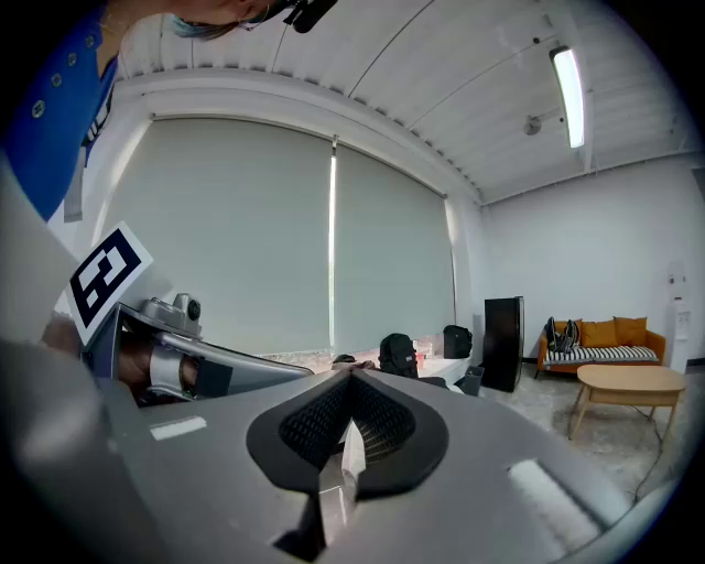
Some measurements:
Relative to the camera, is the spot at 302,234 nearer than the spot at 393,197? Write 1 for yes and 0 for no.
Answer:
1
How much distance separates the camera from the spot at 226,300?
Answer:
That's 0.84 meters.
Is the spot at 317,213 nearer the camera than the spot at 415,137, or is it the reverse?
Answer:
The spot at 317,213 is in front.
